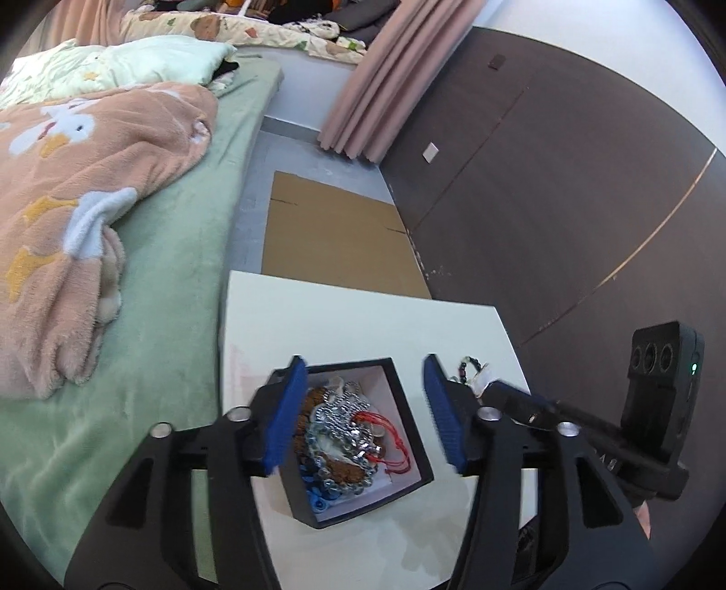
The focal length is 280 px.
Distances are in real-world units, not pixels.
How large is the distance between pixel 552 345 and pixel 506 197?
21.21 inches

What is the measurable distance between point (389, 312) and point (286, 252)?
27.29 inches

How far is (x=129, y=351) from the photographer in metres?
0.18

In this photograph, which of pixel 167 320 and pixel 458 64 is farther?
pixel 458 64

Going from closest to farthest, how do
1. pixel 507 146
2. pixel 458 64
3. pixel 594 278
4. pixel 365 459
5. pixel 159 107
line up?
pixel 365 459 < pixel 159 107 < pixel 594 278 < pixel 507 146 < pixel 458 64

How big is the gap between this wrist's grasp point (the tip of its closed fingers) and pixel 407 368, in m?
0.20

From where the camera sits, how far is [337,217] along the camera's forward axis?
1.21 meters

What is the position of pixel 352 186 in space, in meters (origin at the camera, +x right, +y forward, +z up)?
(-0.055, 1.450, 0.572)

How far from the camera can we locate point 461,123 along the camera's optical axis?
109.6 centimetres

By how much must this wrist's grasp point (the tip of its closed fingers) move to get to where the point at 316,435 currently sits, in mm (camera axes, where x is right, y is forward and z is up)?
(-36, 65, -77)

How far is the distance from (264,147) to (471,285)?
1248 millimetres

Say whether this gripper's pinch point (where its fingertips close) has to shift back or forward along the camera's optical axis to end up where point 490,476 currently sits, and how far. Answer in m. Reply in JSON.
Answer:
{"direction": "back", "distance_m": 0.081}

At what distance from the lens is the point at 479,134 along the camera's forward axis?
0.99 m

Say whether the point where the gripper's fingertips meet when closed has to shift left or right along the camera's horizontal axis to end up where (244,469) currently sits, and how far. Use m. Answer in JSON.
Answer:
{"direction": "left", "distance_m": 0.030}

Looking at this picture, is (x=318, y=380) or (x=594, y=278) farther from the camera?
(x=594, y=278)

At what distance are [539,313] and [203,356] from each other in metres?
0.85

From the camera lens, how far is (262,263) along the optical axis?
877 mm

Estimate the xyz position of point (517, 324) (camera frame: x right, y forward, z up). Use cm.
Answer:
(49.1, 78.9, -10.4)

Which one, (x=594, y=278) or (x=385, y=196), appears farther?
(x=385, y=196)

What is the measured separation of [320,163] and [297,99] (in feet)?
1.43

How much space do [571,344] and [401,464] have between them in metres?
0.68

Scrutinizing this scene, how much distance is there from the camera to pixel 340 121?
1329mm

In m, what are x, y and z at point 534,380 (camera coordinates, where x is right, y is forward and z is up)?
(0.516, 0.696, -0.266)

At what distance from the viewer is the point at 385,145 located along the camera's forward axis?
5.105ft

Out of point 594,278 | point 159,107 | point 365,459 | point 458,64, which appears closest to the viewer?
point 365,459

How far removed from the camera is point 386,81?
1.19 meters

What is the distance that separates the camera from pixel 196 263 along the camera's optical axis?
0.870 ft
